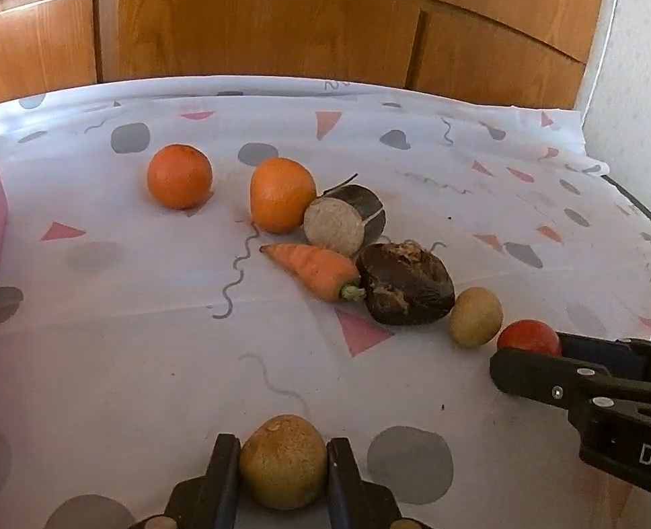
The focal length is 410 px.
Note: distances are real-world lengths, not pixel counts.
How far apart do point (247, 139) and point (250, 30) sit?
19.8 cm

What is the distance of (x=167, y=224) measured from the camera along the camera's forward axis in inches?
8.33

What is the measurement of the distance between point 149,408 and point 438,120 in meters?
0.369

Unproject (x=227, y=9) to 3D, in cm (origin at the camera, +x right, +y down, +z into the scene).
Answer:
(-9.6, -28.9, 38.7)

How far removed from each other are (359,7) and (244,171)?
0.314 meters

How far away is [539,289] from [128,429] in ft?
0.745

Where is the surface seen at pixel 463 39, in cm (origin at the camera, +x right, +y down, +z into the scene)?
(20.0, -32.5, 50.2)

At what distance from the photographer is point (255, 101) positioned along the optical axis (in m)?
0.400

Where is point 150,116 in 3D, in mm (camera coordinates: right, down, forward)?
(-154, -143, 340)

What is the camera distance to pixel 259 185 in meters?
0.208

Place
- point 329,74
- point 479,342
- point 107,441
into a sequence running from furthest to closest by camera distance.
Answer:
1. point 329,74
2. point 479,342
3. point 107,441

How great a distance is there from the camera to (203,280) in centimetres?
17.7

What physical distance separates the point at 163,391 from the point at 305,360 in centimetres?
5.3

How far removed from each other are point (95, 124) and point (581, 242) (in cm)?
43.7

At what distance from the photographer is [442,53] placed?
0.507m

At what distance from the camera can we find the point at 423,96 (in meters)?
0.513

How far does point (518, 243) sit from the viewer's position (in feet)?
0.883

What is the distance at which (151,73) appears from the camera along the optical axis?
39.6cm

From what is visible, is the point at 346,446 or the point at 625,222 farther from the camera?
the point at 625,222

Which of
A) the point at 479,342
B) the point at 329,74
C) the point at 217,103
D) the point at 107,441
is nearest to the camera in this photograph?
the point at 107,441

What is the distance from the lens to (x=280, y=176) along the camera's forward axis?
20.8cm

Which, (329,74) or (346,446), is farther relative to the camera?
(329,74)
